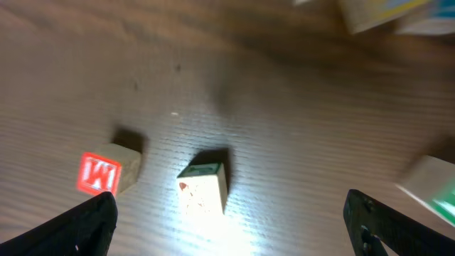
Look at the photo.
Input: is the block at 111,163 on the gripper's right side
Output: No
